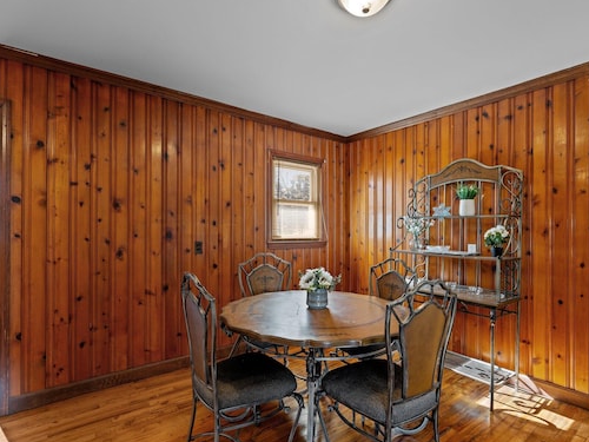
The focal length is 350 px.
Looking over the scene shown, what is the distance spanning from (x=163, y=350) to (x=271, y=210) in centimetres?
180

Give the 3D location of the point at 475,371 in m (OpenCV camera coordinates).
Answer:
(1.65, 1.38, 3.12)

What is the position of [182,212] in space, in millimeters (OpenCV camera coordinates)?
(-1067, -77, 3314)

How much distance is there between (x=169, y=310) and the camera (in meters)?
3.23

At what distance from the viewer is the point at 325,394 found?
1.96 m

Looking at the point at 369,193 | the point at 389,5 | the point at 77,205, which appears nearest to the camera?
the point at 389,5

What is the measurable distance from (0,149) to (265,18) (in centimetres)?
209

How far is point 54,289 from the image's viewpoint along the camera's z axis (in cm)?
268

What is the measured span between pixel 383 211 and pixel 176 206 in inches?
93.6

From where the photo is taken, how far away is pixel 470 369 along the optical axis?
3167 millimetres

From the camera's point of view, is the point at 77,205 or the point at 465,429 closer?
the point at 465,429

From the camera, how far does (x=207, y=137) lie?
3499 millimetres

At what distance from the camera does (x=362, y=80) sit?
2.97 m

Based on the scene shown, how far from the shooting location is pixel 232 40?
237 centimetres

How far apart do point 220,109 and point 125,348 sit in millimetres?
2408

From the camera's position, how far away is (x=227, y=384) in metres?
1.89

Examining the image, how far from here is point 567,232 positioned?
8.77 ft

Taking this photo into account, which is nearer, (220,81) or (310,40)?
(310,40)

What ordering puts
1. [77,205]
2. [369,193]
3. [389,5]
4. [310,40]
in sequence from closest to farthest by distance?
1. [389,5]
2. [310,40]
3. [77,205]
4. [369,193]

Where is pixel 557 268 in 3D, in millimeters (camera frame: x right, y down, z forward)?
(2102, 377, 2722)

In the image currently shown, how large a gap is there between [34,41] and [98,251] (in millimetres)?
1558

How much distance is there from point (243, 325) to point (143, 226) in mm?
1630
